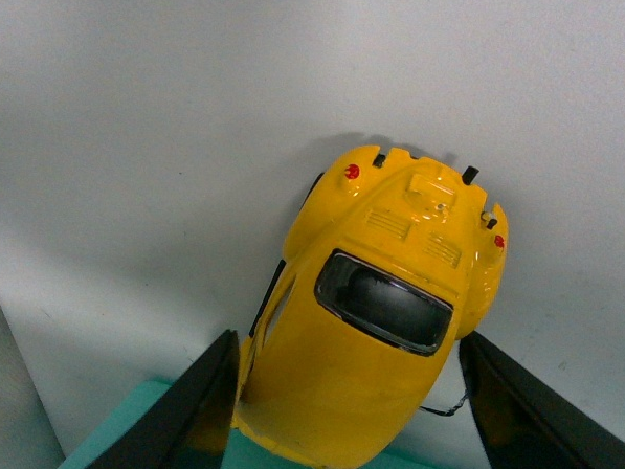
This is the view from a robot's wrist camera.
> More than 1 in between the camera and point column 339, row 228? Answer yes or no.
Yes
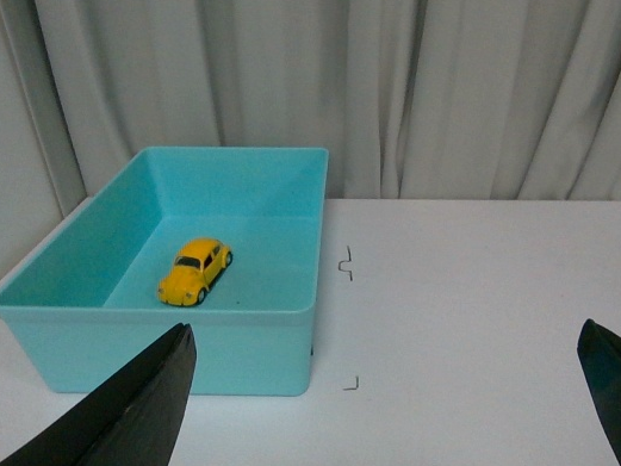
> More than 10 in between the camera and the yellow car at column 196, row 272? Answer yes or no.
Yes
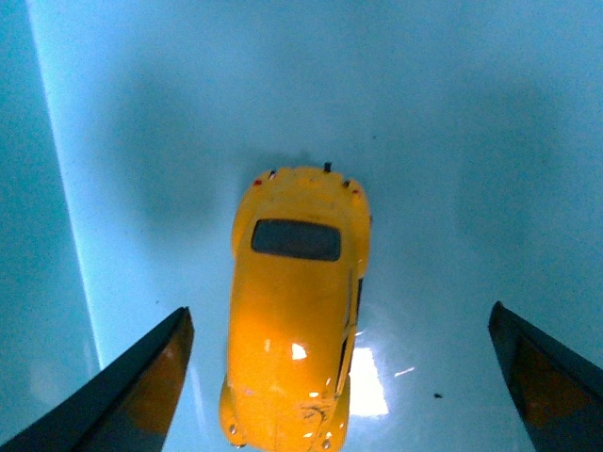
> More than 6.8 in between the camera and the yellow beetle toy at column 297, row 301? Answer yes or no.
No
